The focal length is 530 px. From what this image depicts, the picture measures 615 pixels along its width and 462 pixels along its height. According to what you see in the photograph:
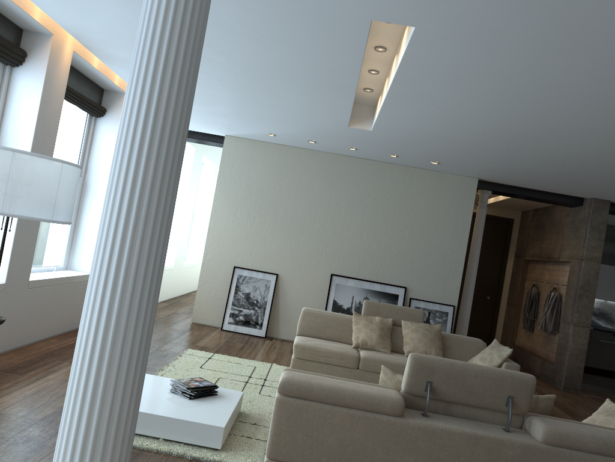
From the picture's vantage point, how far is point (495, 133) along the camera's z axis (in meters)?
5.61

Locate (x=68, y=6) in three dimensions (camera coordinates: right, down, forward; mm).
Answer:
(-1858, -1746, 4146)

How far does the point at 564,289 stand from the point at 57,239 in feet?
25.4

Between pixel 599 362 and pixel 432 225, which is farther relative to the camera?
pixel 599 362

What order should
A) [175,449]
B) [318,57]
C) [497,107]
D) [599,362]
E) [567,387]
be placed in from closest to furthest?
[175,449]
[318,57]
[497,107]
[567,387]
[599,362]

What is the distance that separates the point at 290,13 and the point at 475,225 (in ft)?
19.9

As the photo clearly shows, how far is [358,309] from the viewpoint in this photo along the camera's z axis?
26.8ft

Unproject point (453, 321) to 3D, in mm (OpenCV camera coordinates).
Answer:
(2256, 1394, 8216)

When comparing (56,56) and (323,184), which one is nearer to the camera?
(56,56)

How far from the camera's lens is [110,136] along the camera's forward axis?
22.1ft

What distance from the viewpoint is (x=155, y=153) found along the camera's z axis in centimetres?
126

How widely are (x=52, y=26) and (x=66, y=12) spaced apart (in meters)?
0.72

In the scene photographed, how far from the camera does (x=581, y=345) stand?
815 cm

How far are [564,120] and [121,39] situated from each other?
401 centimetres

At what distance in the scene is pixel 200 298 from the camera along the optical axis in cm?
833

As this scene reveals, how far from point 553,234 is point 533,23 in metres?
7.10

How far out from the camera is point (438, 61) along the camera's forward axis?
12.9 ft

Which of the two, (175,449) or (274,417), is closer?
(274,417)

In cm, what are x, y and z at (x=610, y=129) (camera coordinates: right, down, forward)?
(273, -92, 479)

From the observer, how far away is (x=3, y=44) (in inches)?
180

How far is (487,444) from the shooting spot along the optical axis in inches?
121

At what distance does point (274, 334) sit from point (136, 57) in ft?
23.9

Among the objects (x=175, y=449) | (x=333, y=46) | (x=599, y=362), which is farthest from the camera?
(x=599, y=362)
